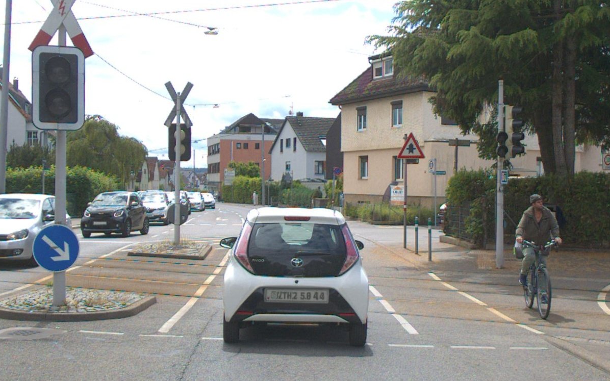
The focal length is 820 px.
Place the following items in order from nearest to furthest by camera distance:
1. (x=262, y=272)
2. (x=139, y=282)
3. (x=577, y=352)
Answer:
(x=262, y=272) → (x=577, y=352) → (x=139, y=282)

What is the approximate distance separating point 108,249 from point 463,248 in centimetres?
979

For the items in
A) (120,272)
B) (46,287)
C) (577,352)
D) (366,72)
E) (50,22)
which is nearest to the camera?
(577,352)

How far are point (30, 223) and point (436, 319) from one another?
9938 mm

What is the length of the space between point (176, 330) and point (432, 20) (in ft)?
46.4

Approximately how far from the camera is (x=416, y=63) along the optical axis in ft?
70.8

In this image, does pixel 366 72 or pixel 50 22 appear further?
pixel 366 72

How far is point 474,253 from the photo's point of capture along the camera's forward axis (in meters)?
21.2

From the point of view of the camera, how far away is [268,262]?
8.45m

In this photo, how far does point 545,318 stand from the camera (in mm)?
11770

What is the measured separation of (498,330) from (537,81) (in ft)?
43.8

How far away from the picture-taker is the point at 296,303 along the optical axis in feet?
27.8

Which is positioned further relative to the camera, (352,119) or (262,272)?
(352,119)

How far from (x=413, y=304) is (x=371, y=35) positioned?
10.1 metres

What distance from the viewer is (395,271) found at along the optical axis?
18014mm

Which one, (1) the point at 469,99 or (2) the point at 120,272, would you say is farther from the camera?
(1) the point at 469,99

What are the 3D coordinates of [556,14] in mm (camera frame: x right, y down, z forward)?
(6481, -4336, 21301)

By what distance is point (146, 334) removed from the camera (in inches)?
367

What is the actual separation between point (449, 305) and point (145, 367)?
21.5ft

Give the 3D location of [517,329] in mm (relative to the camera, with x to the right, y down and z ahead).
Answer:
(2736, 1706, 10637)

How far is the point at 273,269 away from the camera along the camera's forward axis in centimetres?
844

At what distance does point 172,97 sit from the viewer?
23018 millimetres

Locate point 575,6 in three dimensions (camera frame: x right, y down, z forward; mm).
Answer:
(6723, -4370, 20601)
